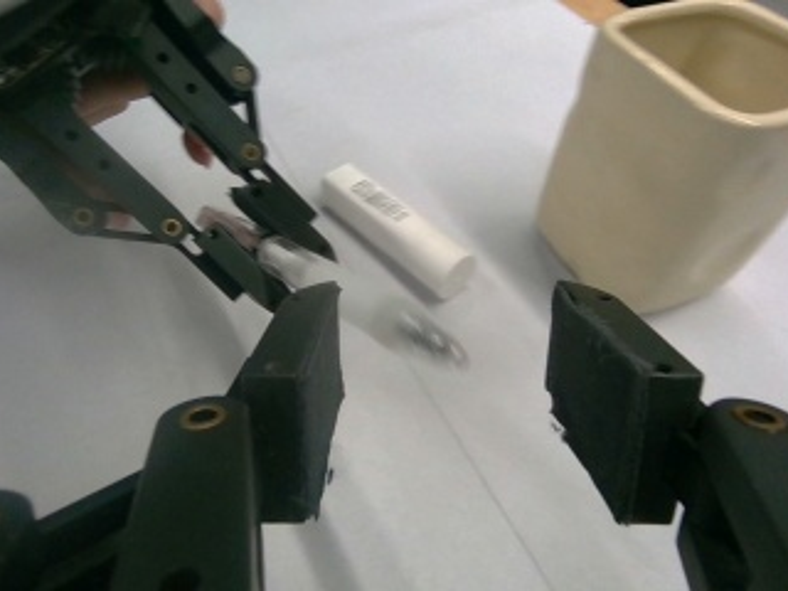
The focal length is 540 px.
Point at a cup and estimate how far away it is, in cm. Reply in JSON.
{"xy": [715, 148], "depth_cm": 17.1}
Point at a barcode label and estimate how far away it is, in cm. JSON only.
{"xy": [380, 200], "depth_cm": 25.9}
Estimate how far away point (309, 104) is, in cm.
34.5
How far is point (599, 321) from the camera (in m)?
0.09
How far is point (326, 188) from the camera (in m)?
0.27
